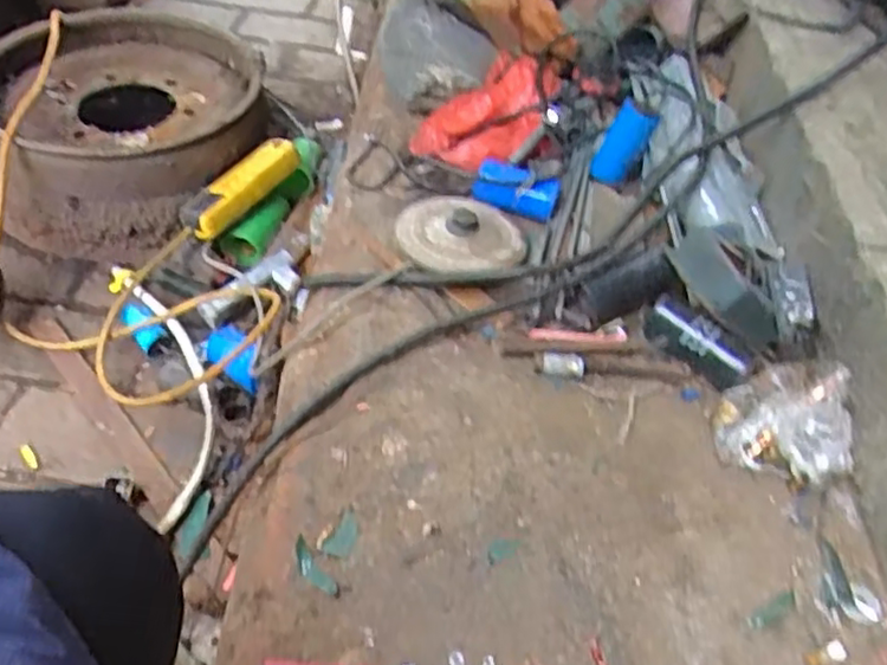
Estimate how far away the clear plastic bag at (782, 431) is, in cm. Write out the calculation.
Opposite edges: (711, 423), (852, 423)
True span ≈ 12.6 cm
Apparent span = 852 - 711 = 141 px
Focal length ≈ 770 px
Distance = focal length × true span / apparent span = 770 × 12.6 / 141 = 68.8 cm
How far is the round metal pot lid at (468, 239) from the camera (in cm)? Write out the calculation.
Opposite edges: (394, 237), (523, 237)
True span ≈ 14.1 cm
Apparent span = 523 - 394 = 129 px
Distance = focal length × true span / apparent span = 770 × 14.1 / 129 = 84.2 cm
